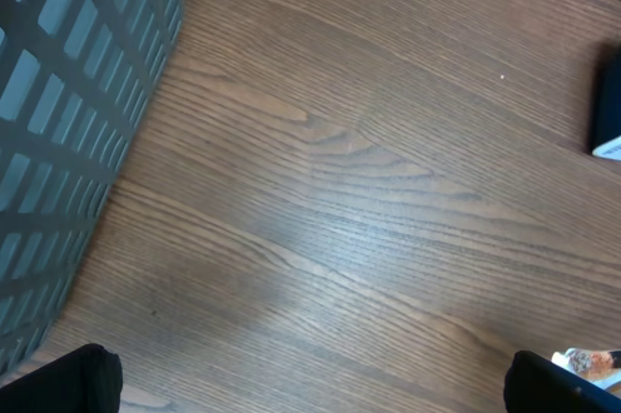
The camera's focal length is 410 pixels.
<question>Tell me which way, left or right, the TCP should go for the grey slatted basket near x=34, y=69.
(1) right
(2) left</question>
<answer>(2)</answer>
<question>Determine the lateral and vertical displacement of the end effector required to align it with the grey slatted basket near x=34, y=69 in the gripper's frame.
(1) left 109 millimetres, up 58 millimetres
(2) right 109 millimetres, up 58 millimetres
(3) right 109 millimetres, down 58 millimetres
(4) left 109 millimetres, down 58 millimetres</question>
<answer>(1)</answer>
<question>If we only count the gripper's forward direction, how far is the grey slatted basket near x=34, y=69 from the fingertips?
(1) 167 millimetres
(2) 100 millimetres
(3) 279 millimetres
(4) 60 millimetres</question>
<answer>(2)</answer>
